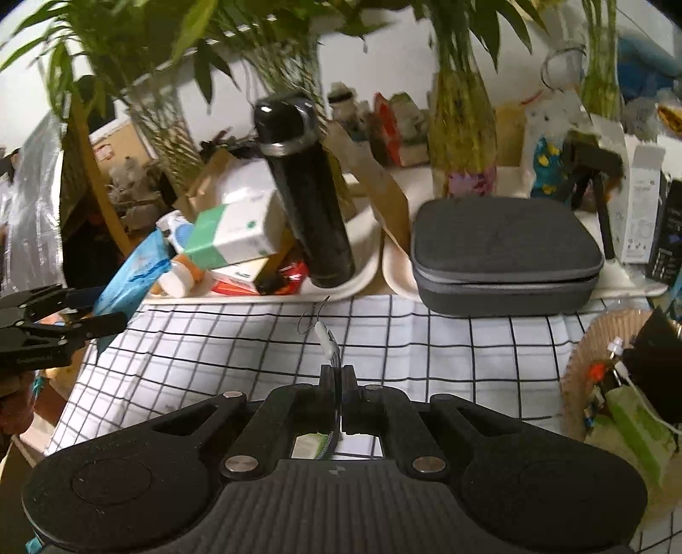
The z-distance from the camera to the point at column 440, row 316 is thirty-five centimetres.
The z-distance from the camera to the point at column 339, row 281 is forty-one centimetres.
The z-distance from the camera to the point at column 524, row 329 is thirty-one centimetres.
